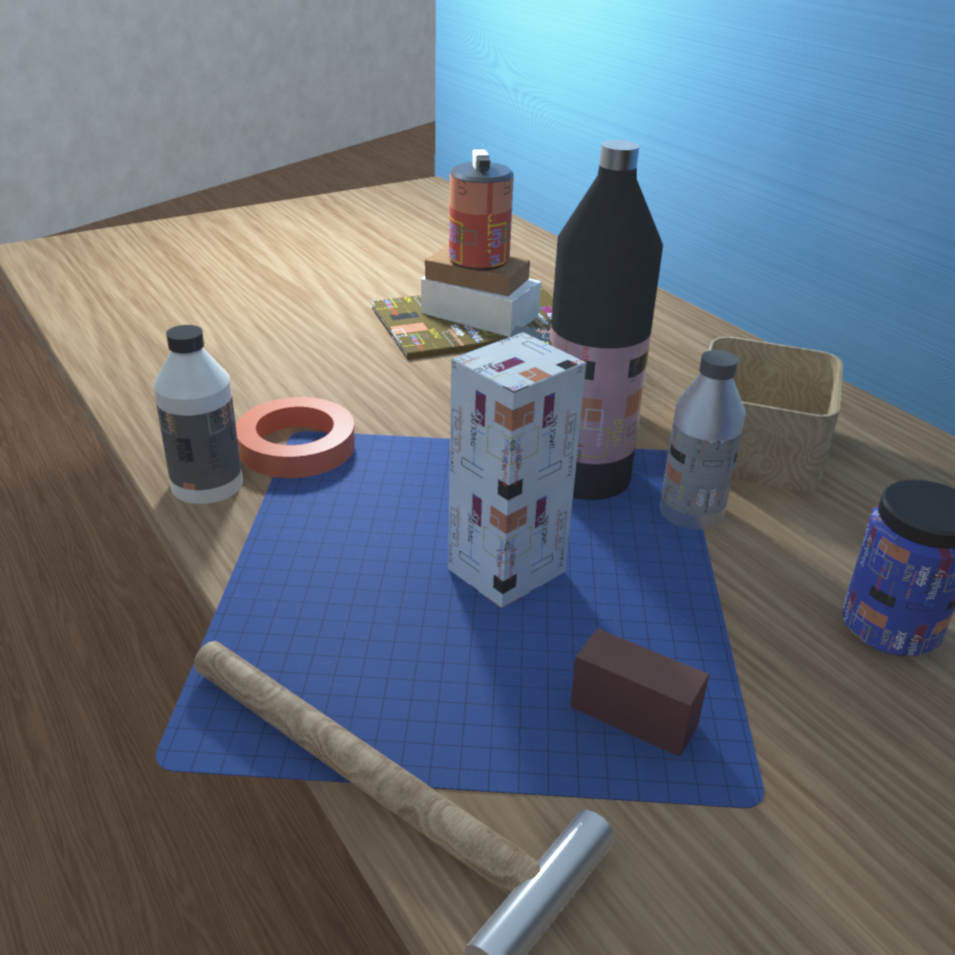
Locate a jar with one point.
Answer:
(905, 570)

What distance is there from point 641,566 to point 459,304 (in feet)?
1.61

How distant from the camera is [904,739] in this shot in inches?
26.36

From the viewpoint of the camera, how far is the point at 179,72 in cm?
334.4

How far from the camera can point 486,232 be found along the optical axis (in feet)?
3.69

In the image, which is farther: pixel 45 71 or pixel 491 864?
pixel 45 71

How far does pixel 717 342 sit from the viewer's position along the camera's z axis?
1.01 metres

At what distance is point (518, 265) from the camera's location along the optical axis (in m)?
1.17

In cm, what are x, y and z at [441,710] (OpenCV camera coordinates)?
(-2.5, 16.3, 67.9)

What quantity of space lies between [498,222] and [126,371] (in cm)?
45.6

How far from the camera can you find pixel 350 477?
921 mm

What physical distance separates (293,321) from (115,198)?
244.3 centimetres

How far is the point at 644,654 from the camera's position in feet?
2.16

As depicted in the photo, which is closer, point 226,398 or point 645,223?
point 645,223

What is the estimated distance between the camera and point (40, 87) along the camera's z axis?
2964 mm

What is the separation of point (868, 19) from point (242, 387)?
0.75 meters

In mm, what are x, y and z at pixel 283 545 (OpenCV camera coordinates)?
(-166, 58, 830)

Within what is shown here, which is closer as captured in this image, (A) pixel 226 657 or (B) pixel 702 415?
(A) pixel 226 657
